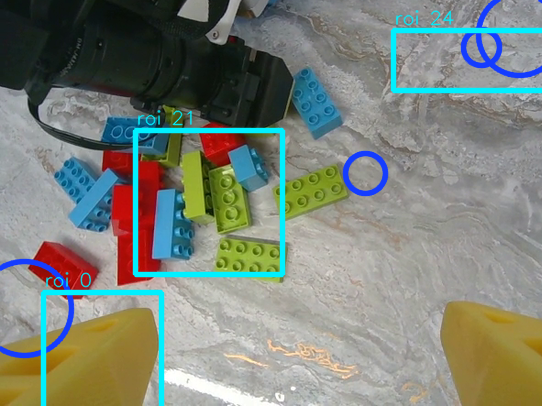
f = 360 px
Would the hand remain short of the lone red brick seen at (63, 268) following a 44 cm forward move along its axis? Nope
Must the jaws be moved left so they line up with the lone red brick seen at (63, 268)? Yep
